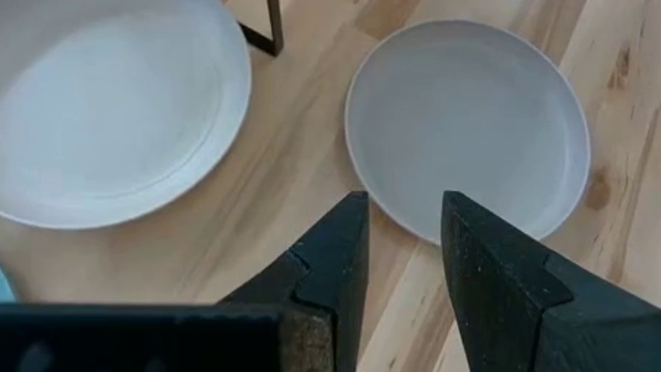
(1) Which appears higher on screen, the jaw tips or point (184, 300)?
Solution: the jaw tips
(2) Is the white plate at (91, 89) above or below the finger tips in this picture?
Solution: above
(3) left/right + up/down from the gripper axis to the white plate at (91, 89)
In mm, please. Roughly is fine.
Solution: left: 212, then down: 33
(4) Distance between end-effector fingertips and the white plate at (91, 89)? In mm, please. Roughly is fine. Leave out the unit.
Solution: 317
